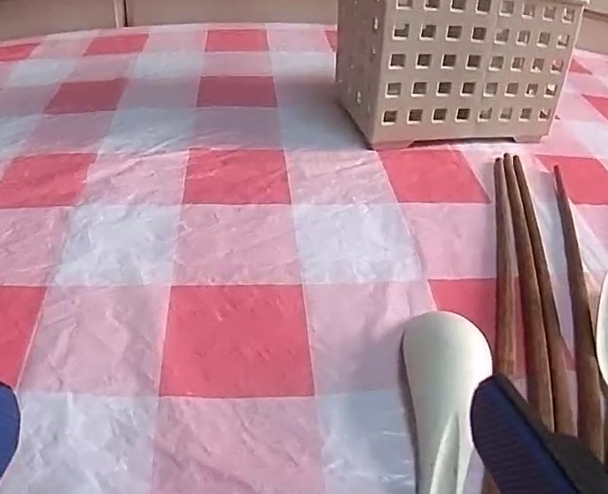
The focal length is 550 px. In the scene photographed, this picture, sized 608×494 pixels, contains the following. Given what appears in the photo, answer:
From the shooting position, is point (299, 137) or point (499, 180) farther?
point (299, 137)

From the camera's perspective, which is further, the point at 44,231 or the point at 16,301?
the point at 44,231

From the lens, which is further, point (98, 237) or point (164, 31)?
point (164, 31)

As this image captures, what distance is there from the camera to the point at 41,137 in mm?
326

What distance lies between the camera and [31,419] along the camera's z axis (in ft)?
0.569

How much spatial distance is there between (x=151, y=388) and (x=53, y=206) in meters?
0.133

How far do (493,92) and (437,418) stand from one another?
22.5 centimetres

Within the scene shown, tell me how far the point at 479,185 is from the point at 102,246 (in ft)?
0.694

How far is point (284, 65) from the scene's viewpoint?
0.436 meters

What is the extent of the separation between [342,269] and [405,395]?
0.071 metres

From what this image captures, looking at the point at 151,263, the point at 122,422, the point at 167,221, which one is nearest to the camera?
the point at 122,422

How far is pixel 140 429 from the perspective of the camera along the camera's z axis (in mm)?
177

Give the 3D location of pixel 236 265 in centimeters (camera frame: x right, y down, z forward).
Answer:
(-3.0, 0.8, 24.6)

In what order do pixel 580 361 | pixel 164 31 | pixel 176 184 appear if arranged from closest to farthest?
pixel 580 361 < pixel 176 184 < pixel 164 31

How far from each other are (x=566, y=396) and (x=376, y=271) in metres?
0.103

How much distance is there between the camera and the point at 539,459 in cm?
8.7

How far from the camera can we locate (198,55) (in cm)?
44.8

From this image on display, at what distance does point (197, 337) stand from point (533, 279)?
15.4cm

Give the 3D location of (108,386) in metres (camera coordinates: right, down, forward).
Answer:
(-0.072, 0.052, 0.190)

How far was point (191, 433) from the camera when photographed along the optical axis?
178 mm

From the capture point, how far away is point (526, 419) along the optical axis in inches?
3.78

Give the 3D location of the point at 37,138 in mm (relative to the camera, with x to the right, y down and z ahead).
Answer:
(-174, -71, 324)

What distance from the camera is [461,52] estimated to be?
29.9cm
